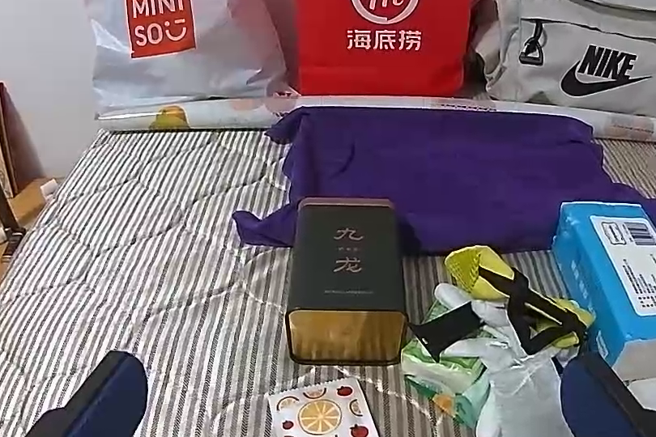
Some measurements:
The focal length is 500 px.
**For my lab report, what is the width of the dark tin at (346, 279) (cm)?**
Approx. 7.7 centimeters

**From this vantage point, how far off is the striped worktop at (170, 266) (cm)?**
Approx. 42.4 centimeters

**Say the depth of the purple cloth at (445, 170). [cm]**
Approx. 54.1 centimeters

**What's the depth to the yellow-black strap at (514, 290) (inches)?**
Approx. 11.5 inches

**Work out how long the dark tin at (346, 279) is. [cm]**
Approx. 12.9 centimeters

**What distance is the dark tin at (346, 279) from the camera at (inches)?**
Approx. 13.1 inches

